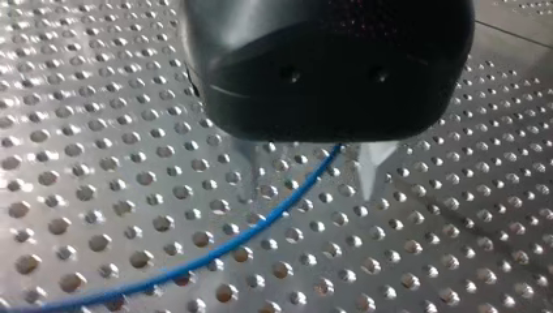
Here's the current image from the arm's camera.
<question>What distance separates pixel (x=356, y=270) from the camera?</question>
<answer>~193 mm</answer>
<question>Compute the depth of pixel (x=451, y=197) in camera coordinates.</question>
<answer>~234 mm</answer>
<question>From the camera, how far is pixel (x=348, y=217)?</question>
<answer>~212 mm</answer>
